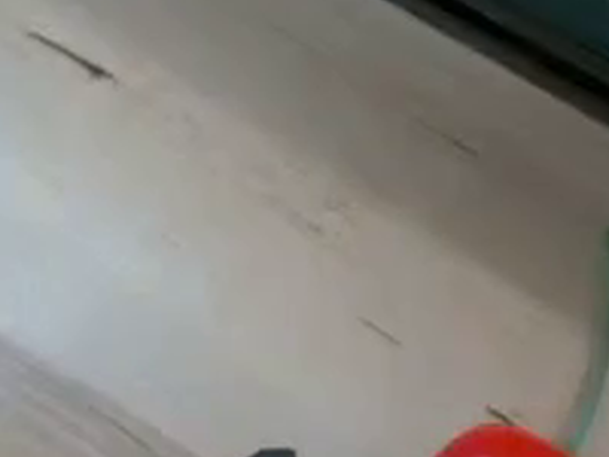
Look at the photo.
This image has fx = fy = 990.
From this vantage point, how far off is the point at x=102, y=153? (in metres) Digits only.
0.15

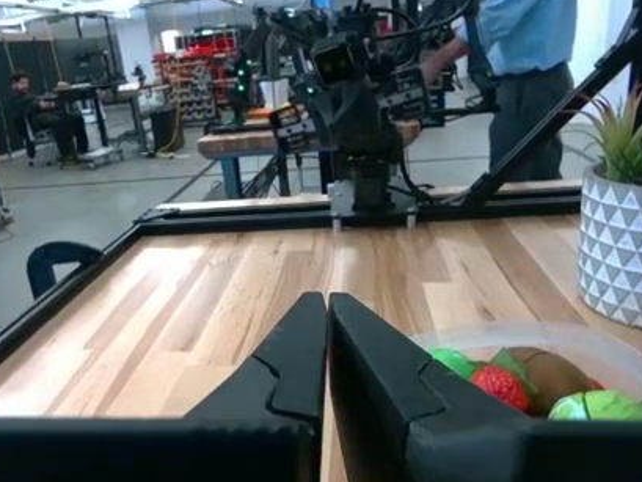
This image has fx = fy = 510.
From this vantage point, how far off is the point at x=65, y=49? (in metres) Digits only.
4.81

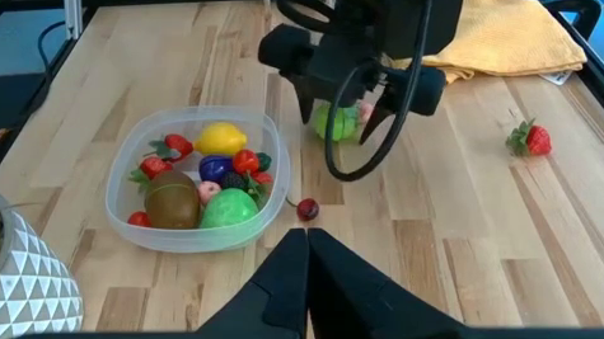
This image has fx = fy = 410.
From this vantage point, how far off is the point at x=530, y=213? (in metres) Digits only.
0.41

